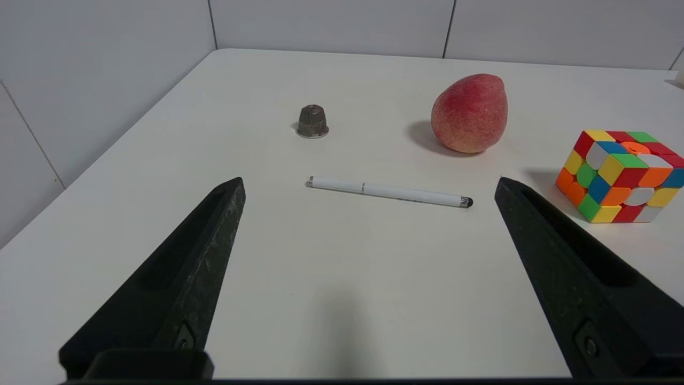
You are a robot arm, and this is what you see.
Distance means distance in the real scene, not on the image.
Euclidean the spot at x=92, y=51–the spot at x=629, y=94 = 70 centimetres
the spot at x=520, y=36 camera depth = 58 centimetres
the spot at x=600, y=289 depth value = 7 centimetres
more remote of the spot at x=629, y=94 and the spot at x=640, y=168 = the spot at x=629, y=94
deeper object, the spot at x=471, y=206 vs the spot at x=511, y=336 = the spot at x=471, y=206
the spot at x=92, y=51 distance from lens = 34 centimetres
